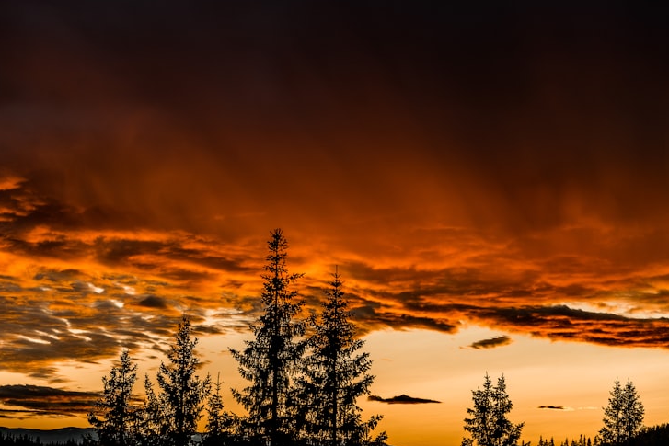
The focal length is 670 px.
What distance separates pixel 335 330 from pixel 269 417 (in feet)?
23.6

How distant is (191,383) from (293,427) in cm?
1440

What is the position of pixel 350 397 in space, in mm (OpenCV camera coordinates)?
(987, 11021, 41709)

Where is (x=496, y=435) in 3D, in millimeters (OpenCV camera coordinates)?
(15340, 20199, 63500)

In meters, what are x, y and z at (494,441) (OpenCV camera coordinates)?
(15.23, 20.90, 63.74)

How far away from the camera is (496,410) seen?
6594 cm

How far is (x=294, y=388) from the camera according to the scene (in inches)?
1585

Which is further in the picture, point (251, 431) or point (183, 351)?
point (183, 351)

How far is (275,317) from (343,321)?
545 cm

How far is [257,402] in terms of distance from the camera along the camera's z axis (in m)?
38.9

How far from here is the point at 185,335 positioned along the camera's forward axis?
4901 cm

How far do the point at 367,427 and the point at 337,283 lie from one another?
9.34m

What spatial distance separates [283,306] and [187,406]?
13.1 meters

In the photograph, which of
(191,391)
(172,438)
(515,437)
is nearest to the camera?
(172,438)

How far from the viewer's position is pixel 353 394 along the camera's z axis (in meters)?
41.8

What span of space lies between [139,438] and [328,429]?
1766 cm

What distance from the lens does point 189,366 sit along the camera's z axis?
47.9 metres

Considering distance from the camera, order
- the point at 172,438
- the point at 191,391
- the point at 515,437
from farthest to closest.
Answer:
the point at 515,437 → the point at 191,391 → the point at 172,438

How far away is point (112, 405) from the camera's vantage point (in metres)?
50.5

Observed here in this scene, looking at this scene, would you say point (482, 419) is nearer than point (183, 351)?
No

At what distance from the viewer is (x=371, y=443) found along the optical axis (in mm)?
40874

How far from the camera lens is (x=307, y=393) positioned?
4048cm

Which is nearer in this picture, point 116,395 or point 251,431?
point 251,431
